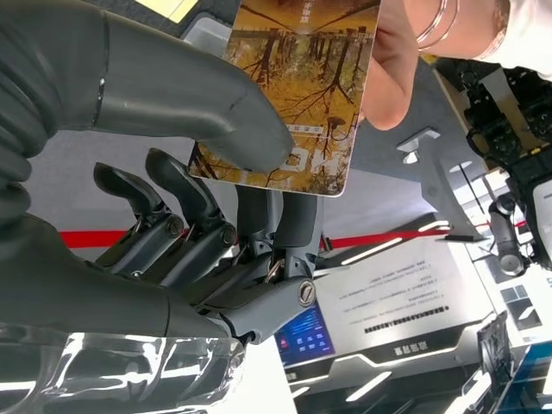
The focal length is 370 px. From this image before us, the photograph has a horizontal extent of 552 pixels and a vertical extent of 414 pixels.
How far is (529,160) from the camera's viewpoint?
1490 mm

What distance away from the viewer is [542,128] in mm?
1509

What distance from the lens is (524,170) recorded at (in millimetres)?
1496

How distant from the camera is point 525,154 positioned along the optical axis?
1.528 m

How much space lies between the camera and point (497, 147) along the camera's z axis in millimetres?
1601
